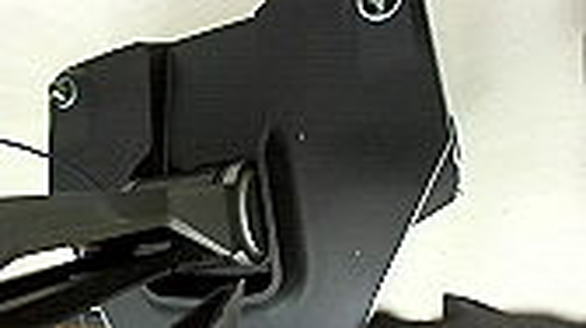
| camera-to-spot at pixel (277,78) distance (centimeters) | 43 |
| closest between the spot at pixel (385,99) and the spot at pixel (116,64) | spot at pixel (385,99) |
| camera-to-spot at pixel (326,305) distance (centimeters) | 38 |
